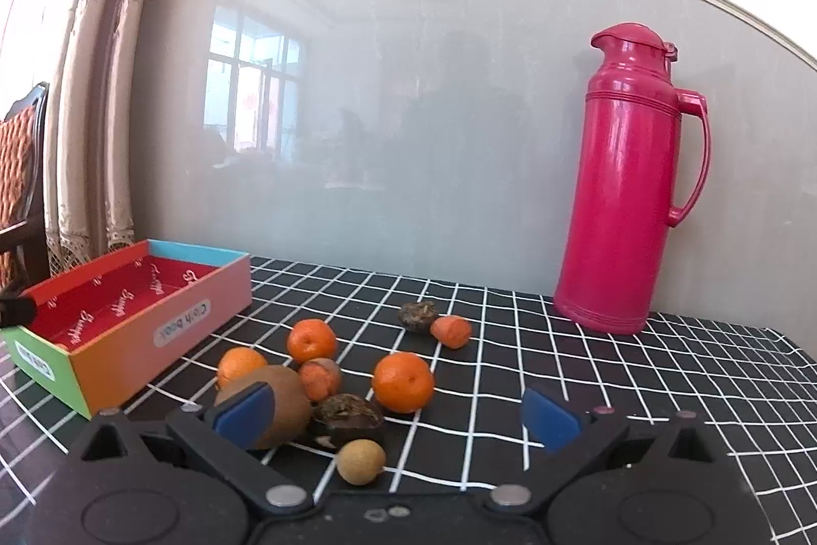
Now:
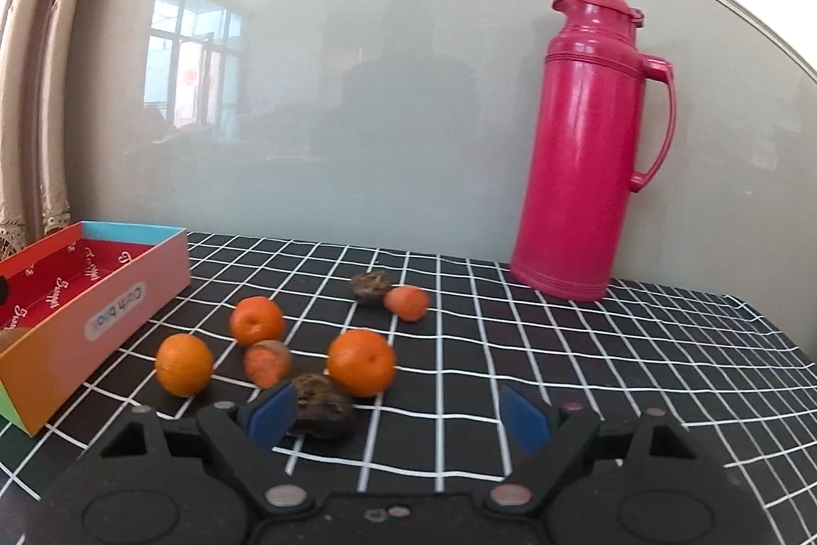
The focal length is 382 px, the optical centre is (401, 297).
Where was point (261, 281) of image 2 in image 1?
[318, 305]
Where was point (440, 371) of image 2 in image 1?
[476, 394]
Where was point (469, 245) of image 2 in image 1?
[517, 278]
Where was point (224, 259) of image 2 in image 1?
[283, 283]
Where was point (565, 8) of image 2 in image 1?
[603, 45]
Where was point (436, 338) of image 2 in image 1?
[476, 365]
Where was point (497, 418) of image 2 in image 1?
[523, 439]
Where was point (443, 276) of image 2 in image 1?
[488, 308]
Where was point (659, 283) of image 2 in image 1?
[699, 316]
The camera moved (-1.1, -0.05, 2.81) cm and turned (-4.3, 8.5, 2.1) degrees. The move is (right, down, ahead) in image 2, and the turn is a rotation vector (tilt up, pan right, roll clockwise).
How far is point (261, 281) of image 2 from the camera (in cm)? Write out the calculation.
Match in image 1: (318, 305)
Lens distortion: small
With the camera's turn undone = (318, 305) rotated by (4.3, -8.5, -2.1) degrees = (256, 280)
Shift in x = 256 - 261 = -5 px, too small to triangulate
Depth by eye ≈ 37.8 cm
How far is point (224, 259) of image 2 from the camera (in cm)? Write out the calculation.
Match in image 1: (283, 283)
Lens distortion: too large to triangulate
Depth by eye ≈ 42.0 cm
